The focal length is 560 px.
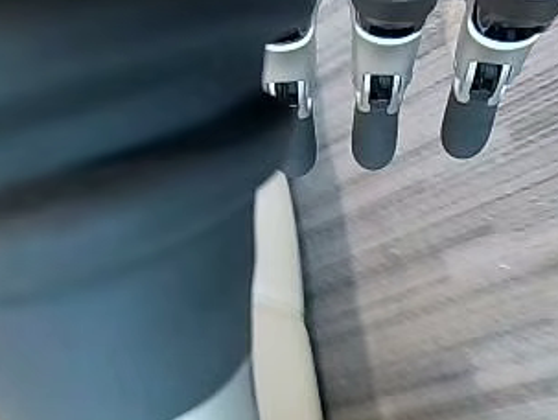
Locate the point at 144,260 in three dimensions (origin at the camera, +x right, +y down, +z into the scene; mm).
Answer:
(-13, 5, 58)

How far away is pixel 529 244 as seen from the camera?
0.547m

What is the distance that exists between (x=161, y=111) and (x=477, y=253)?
576 millimetres

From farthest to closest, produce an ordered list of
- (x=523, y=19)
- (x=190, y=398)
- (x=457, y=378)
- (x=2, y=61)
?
(x=457, y=378) → (x=523, y=19) → (x=190, y=398) → (x=2, y=61)

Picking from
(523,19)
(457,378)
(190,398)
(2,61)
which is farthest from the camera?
(457,378)

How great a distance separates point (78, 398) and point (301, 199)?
723mm

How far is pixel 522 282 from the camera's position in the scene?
544 millimetres

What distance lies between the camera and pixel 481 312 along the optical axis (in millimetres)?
566

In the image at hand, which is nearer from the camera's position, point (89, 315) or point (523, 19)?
point (89, 315)

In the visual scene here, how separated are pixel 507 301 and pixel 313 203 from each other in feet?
0.983

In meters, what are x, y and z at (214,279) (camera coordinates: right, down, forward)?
(-0.007, 0.008, 0.066)

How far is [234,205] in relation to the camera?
0.213 ft

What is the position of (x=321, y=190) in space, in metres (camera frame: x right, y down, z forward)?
(0.059, -0.026, 0.760)

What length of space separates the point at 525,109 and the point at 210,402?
0.595 meters

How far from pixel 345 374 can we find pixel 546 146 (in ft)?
1.140

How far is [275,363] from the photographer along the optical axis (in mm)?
533

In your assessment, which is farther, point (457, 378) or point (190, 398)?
point (457, 378)

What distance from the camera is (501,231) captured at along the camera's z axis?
0.569 metres

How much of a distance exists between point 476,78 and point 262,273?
0.438 m

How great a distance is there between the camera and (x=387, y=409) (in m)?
0.618

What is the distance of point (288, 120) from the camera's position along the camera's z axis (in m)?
0.072

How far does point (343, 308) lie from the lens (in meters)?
0.690

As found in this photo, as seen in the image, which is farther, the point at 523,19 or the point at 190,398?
the point at 523,19
